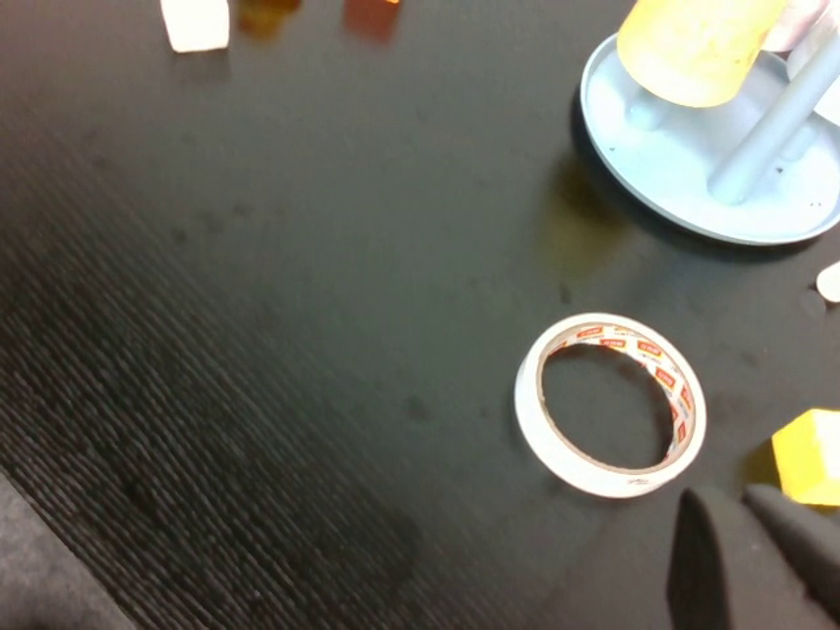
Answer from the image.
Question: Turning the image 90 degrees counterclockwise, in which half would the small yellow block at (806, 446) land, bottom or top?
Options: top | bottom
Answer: top

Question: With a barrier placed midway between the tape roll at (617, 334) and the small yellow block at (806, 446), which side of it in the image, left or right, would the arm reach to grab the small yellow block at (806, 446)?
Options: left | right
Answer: right

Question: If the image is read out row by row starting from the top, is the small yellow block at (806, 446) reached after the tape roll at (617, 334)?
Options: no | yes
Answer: yes

